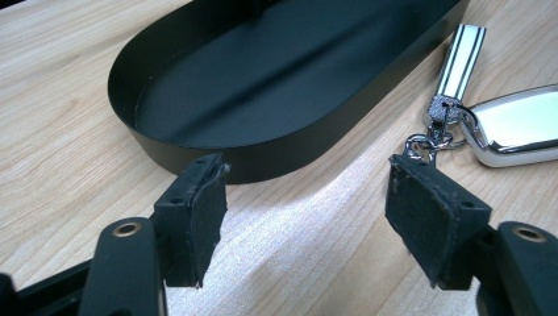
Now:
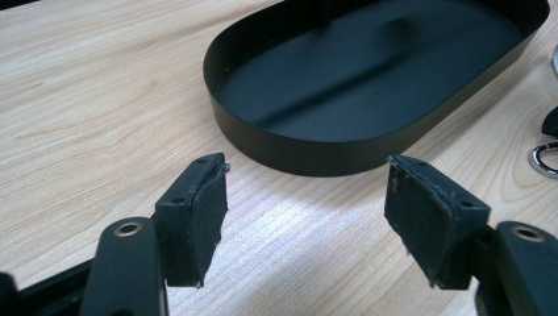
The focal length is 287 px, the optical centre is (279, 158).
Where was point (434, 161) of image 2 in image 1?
[369, 149]
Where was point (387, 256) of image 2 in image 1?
[315, 264]
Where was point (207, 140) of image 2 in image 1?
[126, 158]
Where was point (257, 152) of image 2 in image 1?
[172, 165]
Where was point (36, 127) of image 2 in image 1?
out of view
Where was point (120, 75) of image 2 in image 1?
[37, 98]
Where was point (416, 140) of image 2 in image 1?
[348, 128]
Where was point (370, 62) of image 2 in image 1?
[303, 49]
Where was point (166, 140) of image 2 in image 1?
[82, 164]
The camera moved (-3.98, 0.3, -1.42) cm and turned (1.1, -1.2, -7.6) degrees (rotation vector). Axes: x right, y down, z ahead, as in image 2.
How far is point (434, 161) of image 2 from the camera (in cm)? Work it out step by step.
Match in image 1: (369, 149)
Lens distortion: small
Without the rotation = (369, 149) rotated by (-1.1, 1.2, 7.6) degrees = (376, 167)
Shift in x = 376 - 434 = -58 px
Pixels from centre = 376 - 279 = 97 px
Depth = (focal length * move right - pixels from centre * move ahead) / shift = (287 * (-3.98) - 97 * (-1.42)) / (-58) = (-1142.26 - (-137.74)) / (-58) = -1004.52 / (-58) = 17.3 cm
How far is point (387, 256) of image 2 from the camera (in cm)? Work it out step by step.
Match in image 1: (315, 264)
Lens distortion: small
Without the rotation = (315, 264) rotated by (-1.1, 1.2, 7.6) degrees = (307, 275)
Shift in x = 307 - 387 = -80 px
Pixels from centre = 307 - 279 = 28 px
Depth = (focal length * move right - pixels from centre * move ahead) / shift = (287 * (-3.98) - 28 * (-1.42)) / (-80) = (-1142.26 - (-39.76)) / (-80) = -1102.5 / (-80) = 13.8 cm
